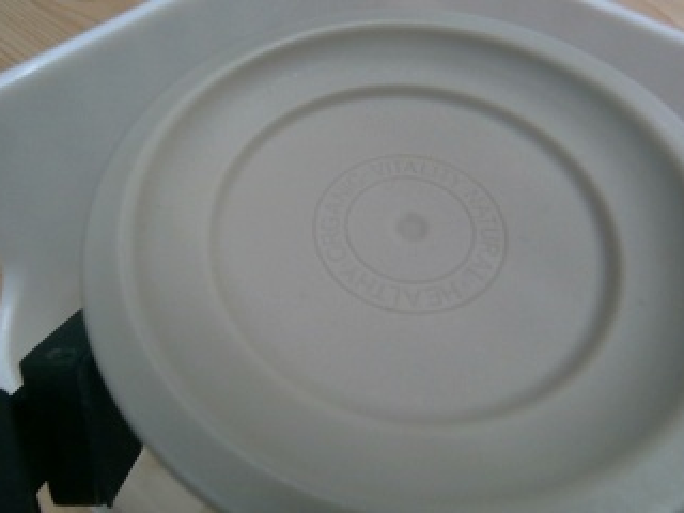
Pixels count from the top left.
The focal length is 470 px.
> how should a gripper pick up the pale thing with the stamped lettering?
pinch it gently by its outer rim and keep it level as you lift.
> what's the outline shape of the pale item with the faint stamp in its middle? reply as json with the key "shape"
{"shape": "round"}
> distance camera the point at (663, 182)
8.0 centimetres.
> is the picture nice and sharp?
no, it's rather soft and a bit blurry, with dim, muted lighting.
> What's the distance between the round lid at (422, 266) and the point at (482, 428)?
2.7 centimetres.
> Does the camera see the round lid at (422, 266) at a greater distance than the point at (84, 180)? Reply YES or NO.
NO.
